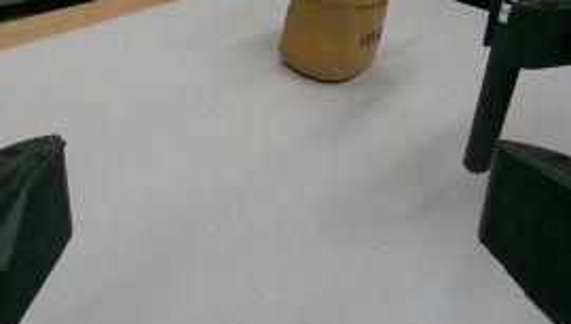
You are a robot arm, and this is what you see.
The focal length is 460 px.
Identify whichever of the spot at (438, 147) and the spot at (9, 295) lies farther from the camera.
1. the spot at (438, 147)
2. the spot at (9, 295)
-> 1.
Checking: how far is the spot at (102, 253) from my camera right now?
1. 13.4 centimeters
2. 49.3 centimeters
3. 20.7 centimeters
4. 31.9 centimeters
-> 3.
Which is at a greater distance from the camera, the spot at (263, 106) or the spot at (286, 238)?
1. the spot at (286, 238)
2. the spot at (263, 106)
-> 2.
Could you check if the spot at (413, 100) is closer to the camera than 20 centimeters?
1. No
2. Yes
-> 1.
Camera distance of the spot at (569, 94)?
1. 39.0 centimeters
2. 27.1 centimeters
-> 1.
